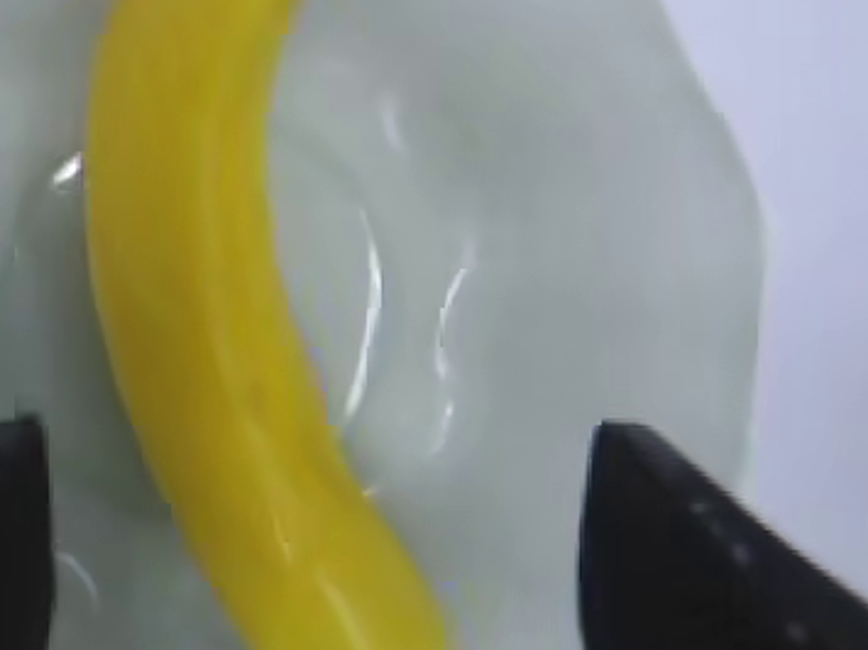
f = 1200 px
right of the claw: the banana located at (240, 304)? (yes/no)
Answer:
no
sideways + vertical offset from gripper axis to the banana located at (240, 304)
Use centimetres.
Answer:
The gripper should go 1.3 cm left and 3.3 cm down.
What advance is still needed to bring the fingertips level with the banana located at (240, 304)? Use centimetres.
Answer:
Around 11.7 cm to go.
